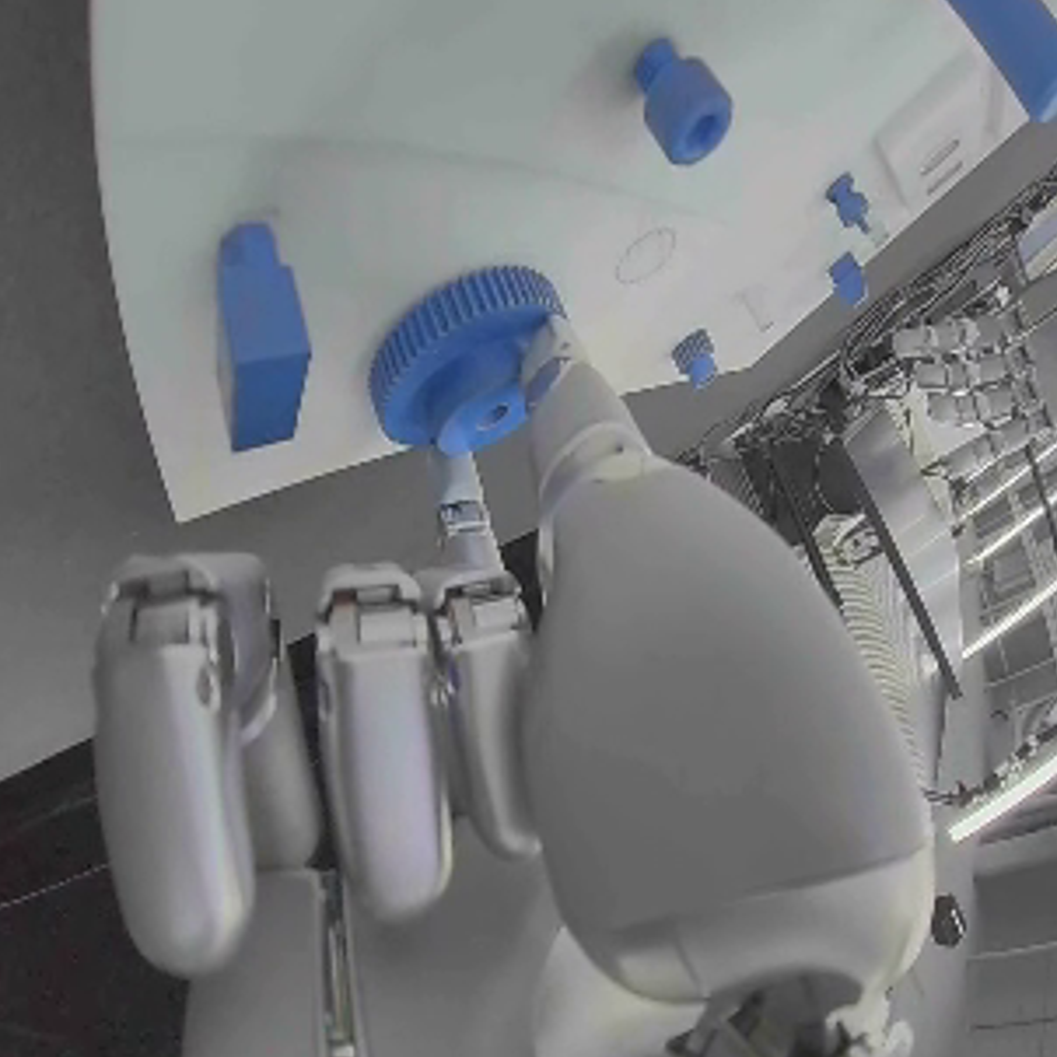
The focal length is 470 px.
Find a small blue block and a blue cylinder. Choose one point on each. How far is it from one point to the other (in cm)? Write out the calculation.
Small blue block: at (260, 337), depth ≈ 5.9 cm
Blue cylinder: at (687, 110), depth ≈ 6.0 cm
Gap in the image plane ≈ 7.0 cm
Depth gap = 6.0 - 5.9 = 0.1 cm
Distance = √(gap in the image plane² + depth gap²) = √(7.0² + 0.1²) = 7.0 cm
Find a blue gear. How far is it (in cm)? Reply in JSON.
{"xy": [446, 376], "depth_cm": 12.0}
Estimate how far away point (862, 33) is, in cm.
8.8
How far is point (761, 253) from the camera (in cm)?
19.2
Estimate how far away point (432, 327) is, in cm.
10.9
